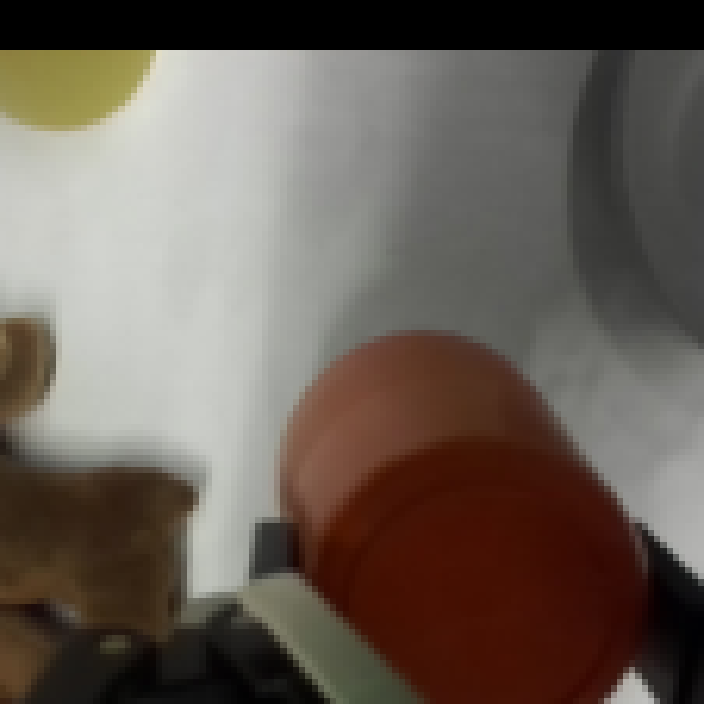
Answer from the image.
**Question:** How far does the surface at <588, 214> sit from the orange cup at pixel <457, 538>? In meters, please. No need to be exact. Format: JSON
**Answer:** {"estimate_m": 0.20}

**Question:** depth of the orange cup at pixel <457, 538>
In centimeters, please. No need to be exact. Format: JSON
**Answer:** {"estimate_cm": 12}

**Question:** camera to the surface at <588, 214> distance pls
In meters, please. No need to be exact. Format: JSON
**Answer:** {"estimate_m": 0.29}

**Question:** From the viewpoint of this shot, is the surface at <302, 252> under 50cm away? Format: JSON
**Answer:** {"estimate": true}

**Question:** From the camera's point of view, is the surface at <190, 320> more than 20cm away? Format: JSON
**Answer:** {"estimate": true}

